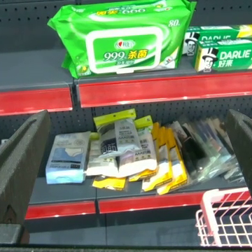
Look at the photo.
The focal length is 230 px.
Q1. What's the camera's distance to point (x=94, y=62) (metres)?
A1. Somewhere near 0.356 metres.

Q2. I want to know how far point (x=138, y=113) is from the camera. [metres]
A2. It's 0.800 metres away.

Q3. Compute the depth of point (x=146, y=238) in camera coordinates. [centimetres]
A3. Somewhere near 91.9 centimetres.

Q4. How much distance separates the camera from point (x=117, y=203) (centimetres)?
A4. 66.5 centimetres.

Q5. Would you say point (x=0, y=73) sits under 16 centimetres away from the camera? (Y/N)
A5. N.

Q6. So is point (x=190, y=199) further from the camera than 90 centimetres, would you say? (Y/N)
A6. N.

